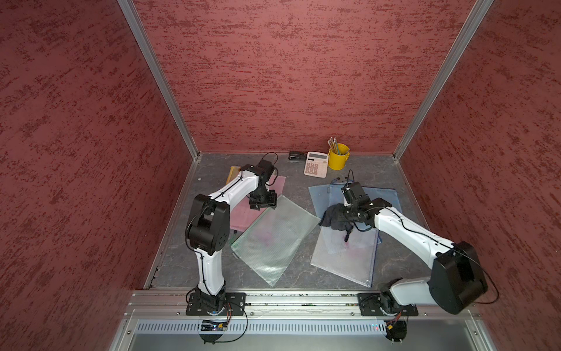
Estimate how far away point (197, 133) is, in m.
1.162
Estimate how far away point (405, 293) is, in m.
0.596
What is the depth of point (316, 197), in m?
1.051
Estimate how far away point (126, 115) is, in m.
0.736
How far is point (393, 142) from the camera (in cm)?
120.3
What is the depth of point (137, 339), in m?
0.707
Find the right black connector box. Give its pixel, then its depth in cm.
(398, 329), 72.5 cm
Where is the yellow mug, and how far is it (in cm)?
(337, 161), 112.3 cm
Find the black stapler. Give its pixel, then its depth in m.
(294, 156), 1.205 m
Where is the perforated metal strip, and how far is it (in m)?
(176, 327), 0.715 m
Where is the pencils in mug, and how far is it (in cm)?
(332, 143), 105.6 cm
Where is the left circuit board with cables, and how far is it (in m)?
(206, 325), 0.735 m
